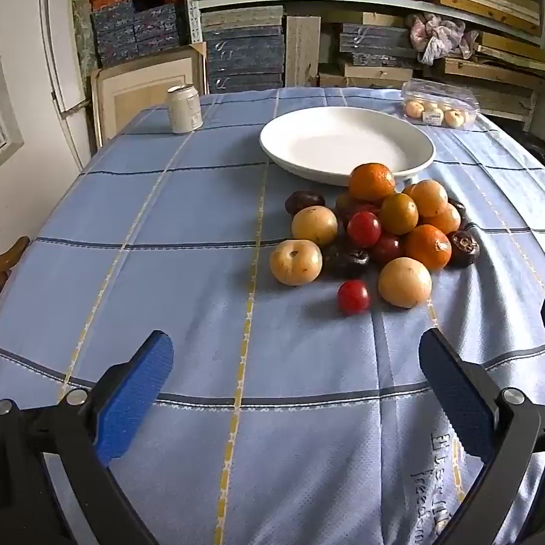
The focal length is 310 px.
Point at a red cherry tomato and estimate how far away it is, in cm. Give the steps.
Location: (352, 294)
Endpoints: (348, 280), (357, 313)
Size in pixels = √((357 − 348)² + (313 − 280)²) = 34 px
Real size ≈ 2.7 cm
Depth = focal length × real size ÷ size in pixels = 310 × 2.7 ÷ 34 = 24.6 cm
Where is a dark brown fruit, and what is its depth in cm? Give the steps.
Location: (302, 200)
Endpoints: (285, 206), (321, 194)
Size in pixels = √((321 − 285)² + (206 − 194)²) = 38 px
Real size ≈ 3.9 cm
Depth = focal length × real size ÷ size in pixels = 310 × 3.9 ÷ 38 = 31.8 cm
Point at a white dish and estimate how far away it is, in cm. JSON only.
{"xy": [319, 144], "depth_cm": 45.8}
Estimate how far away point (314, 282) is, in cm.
27.0
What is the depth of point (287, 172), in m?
0.406
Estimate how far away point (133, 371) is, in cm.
8.0
